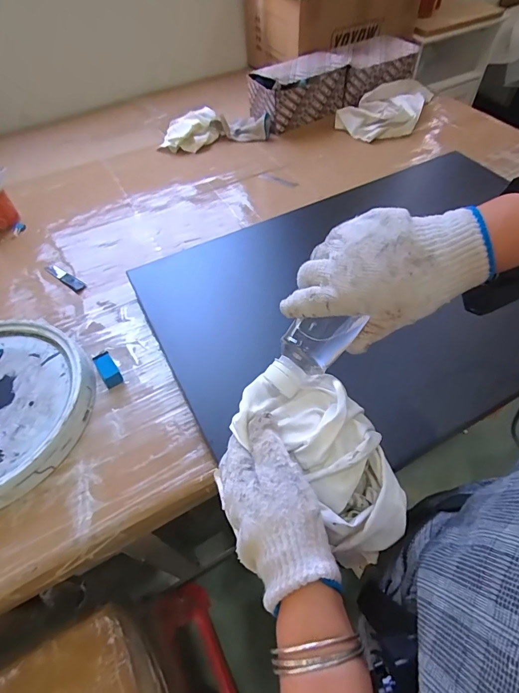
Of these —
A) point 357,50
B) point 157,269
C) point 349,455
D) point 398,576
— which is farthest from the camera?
point 357,50

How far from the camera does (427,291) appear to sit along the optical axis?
274 mm

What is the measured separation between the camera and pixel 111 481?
48.8cm

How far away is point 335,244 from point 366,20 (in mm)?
1389

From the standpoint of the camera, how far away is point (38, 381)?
565mm

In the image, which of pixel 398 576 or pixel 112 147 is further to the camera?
pixel 112 147

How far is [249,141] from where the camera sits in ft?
3.472

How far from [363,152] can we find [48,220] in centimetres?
81.9

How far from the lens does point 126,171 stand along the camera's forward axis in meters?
1.041

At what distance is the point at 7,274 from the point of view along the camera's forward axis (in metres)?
0.774

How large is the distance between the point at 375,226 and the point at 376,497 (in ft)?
0.679

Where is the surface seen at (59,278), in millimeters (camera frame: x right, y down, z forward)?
(-389, -132, 737)

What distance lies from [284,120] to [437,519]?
41.76 inches

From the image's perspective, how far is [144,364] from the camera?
1.970 ft

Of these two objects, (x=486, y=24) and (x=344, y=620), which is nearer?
(x=344, y=620)

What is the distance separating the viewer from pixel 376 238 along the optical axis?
285 millimetres

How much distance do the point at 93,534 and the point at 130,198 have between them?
736 millimetres

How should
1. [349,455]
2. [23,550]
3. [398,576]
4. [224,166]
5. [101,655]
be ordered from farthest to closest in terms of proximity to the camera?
[224,166]
[101,655]
[23,550]
[398,576]
[349,455]

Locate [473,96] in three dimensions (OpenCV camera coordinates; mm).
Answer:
(919, -1069, 1628)

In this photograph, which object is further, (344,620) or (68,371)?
(68,371)

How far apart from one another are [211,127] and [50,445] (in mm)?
943

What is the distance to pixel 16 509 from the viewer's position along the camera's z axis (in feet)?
1.558

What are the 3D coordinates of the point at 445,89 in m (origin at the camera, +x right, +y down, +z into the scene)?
(0.725, -0.998, 1.479)
